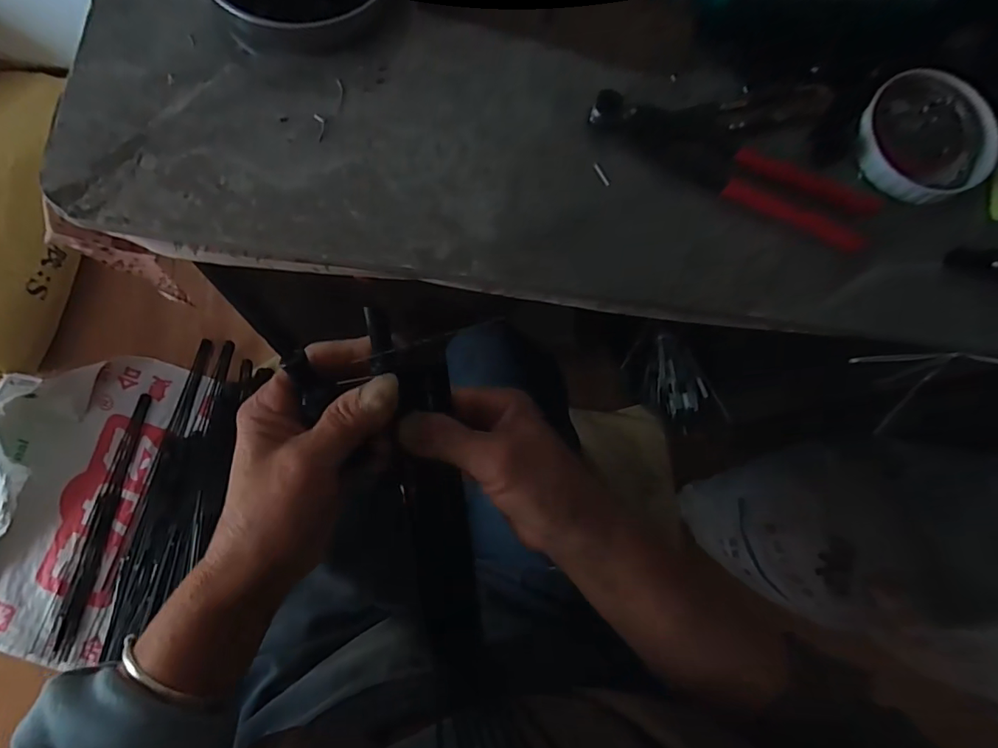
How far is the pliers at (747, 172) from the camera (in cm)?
33.3
